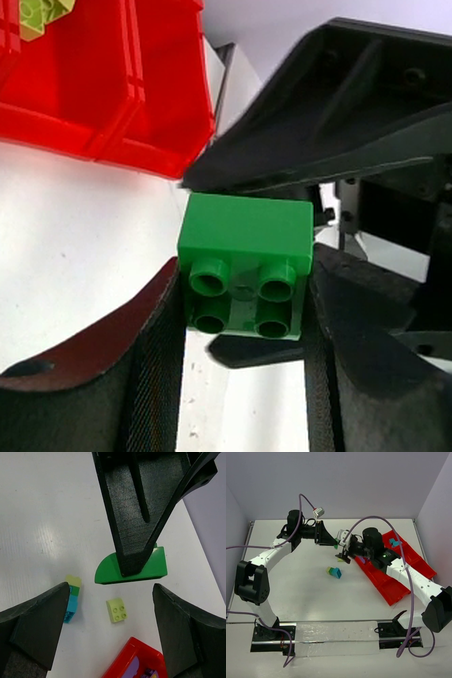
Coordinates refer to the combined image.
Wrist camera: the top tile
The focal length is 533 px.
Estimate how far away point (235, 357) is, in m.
0.183
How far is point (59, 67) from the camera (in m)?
0.462
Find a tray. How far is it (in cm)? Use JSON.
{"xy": [109, 77], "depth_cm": 43.9}
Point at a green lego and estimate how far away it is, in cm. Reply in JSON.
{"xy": [246, 265], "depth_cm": 12.2}
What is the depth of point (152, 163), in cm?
51.1
